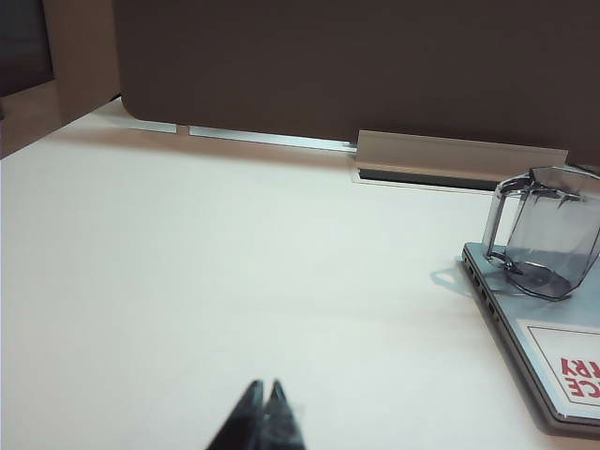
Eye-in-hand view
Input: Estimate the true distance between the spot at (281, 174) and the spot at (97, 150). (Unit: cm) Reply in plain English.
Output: The Euclidean distance from the spot at (281, 174) to the spot at (97, 150) measures 28.9 centimeters.
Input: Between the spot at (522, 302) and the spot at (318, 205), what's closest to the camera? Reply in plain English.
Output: Between the spot at (318, 205) and the spot at (522, 302), the nearer to the camera turns out to be the spot at (522, 302).
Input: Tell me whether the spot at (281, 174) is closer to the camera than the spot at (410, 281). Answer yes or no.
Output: no
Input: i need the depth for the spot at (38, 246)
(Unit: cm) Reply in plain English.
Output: The distance from the camera to the spot at (38, 246) is 41.9 centimeters.
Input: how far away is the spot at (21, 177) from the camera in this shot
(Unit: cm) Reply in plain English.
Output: Relative to the camera, the spot at (21, 177) sits at a depth of 55.4 centimeters.
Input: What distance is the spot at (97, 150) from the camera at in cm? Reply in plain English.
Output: The scene depth at the spot at (97, 150) is 66.5 centimeters.
